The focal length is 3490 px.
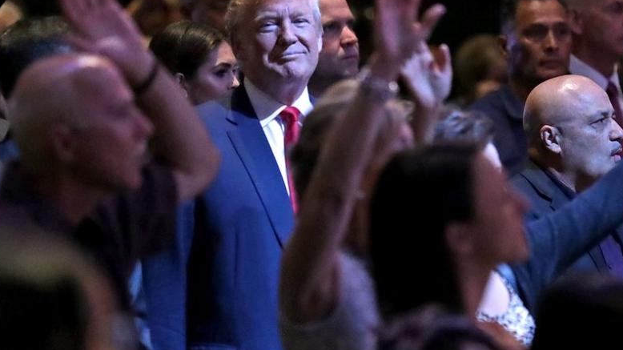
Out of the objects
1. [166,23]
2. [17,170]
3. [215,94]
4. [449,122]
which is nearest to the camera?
[17,170]

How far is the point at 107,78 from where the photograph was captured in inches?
255

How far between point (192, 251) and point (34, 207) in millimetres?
3331

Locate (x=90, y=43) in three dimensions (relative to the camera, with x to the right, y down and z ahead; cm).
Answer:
(-43, -26, 682)

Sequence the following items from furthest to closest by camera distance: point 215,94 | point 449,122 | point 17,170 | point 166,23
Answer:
point 166,23 → point 215,94 → point 449,122 → point 17,170

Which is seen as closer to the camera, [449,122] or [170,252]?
[449,122]

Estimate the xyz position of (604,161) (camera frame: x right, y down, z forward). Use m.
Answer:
(0.91, -0.04, 10.79)

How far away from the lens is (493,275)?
309 inches

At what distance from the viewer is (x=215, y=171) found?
7147mm

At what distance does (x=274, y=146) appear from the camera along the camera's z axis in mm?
10077

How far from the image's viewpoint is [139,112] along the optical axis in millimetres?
6747

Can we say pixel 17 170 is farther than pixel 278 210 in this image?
No

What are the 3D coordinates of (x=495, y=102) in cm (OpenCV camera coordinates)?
(70, -28, 1333)

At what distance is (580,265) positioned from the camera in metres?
10.5

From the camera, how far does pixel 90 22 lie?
22.4ft

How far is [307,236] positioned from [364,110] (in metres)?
0.26

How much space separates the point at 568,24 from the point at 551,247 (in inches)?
228

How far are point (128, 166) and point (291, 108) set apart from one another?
12.3 ft

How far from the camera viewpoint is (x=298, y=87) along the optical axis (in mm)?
10265

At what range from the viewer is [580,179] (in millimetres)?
10875

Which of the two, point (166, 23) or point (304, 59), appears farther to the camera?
point (166, 23)

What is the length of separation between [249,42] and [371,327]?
3694mm

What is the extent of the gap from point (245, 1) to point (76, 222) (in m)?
4.15
